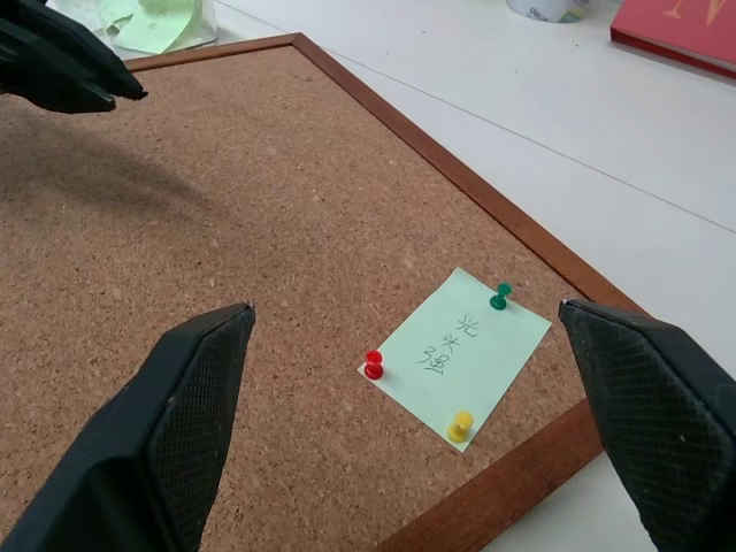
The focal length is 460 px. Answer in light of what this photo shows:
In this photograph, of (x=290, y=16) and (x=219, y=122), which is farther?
(x=290, y=16)

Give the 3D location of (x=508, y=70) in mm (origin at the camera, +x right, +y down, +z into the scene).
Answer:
(135, -190, 411)

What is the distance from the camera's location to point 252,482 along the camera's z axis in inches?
6.00

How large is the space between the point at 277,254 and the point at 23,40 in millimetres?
135

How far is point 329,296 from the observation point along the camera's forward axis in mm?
210

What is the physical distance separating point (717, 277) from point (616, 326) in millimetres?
228

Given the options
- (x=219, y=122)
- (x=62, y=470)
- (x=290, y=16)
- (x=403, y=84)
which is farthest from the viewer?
(x=290, y=16)

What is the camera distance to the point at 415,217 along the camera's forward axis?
0.825ft

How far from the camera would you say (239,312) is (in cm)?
9.2

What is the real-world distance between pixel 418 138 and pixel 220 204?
13.9cm

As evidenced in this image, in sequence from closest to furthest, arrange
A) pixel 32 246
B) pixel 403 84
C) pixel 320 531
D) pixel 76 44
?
pixel 320 531
pixel 76 44
pixel 32 246
pixel 403 84

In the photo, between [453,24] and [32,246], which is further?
[453,24]

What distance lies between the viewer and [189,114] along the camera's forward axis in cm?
30.7

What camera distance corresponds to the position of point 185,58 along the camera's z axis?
36.2 cm

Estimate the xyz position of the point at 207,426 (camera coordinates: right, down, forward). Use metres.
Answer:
(-0.025, 0.024, 0.074)

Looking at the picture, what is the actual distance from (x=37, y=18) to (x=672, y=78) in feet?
1.663

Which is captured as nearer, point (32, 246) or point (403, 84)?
point (32, 246)

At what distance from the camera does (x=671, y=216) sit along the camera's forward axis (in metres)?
0.285

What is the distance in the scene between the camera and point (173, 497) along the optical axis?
0.205 ft

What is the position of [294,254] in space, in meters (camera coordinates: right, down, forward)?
(-0.033, -0.012, 0.226)

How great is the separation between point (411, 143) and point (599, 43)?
32.7 centimetres

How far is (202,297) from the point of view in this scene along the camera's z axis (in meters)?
0.204

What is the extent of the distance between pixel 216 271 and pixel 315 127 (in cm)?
14.1
